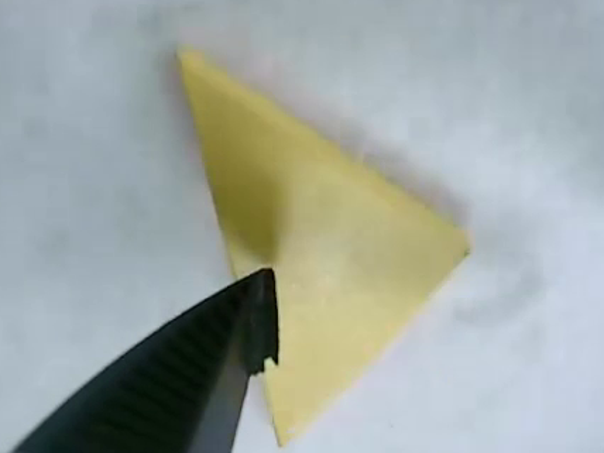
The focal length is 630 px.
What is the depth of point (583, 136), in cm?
12.8
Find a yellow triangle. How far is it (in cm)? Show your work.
Position in the image: (356, 249)
Edges: (227, 249), (413, 198)
Apparent span = sqrt((413 - 227)^2 + (249 - 198)^2) = 193 px
True span ≈ 4.1 cm
Distance from the camera = focal length * true span / apparent span = 630 * 4.1 / 193 = 13.4 cm
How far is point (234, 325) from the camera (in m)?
0.11
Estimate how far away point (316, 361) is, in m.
0.15
